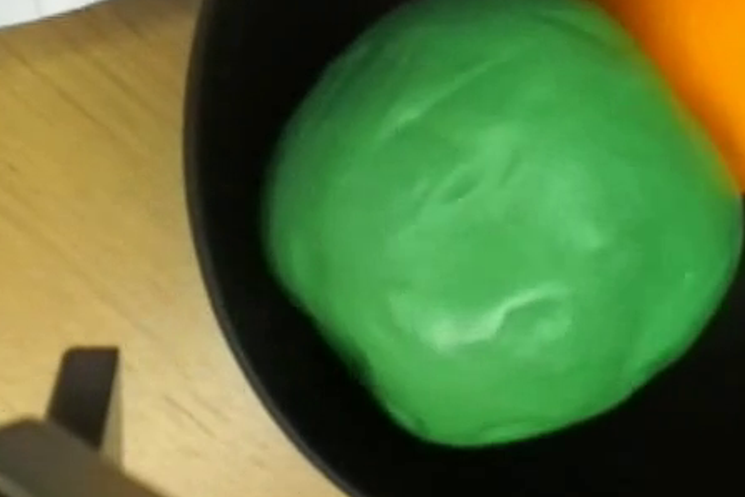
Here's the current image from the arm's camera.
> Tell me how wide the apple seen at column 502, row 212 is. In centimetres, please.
roughly 6.7cm
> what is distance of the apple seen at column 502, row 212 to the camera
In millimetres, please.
The depth is 186mm.
